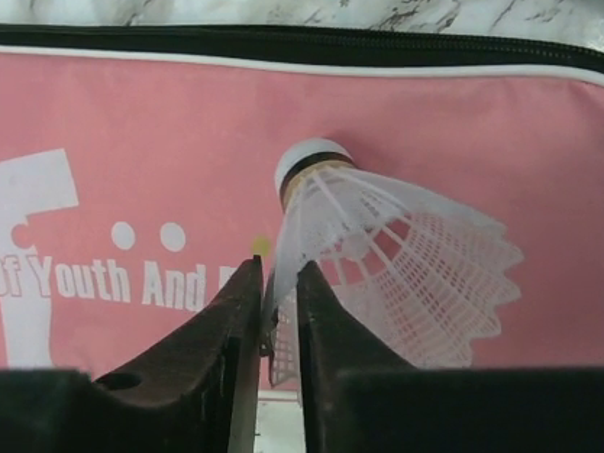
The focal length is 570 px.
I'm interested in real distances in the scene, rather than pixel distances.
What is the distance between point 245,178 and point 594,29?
12.1cm

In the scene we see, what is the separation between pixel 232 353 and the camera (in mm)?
91

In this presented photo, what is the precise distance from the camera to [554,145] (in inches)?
6.14

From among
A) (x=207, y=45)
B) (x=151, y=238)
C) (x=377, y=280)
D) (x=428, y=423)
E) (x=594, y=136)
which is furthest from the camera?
(x=151, y=238)

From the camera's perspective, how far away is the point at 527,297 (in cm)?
16.1

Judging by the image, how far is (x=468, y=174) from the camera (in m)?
0.168

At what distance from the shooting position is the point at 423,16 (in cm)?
18.3

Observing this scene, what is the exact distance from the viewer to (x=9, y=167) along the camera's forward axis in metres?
0.247

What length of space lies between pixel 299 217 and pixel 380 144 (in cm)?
4.0

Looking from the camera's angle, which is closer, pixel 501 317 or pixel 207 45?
pixel 501 317

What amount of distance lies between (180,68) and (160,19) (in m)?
0.033

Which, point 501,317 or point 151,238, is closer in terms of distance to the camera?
point 501,317

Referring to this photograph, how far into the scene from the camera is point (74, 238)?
240 mm

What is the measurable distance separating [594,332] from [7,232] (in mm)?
234

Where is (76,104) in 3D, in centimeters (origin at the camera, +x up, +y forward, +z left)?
(4.9, 22.8, 9.2)

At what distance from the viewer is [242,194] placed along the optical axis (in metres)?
0.207

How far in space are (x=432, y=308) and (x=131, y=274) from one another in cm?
12.6

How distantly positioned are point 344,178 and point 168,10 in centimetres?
11.4

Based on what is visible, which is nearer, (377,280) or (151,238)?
(377,280)

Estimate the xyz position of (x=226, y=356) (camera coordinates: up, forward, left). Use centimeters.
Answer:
(-2.0, 8.9, 1.2)

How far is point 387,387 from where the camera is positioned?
34 millimetres

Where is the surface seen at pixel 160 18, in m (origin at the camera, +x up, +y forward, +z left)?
(0.084, 0.225, 0.057)

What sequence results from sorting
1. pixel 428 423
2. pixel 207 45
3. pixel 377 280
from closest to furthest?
pixel 428 423 < pixel 377 280 < pixel 207 45
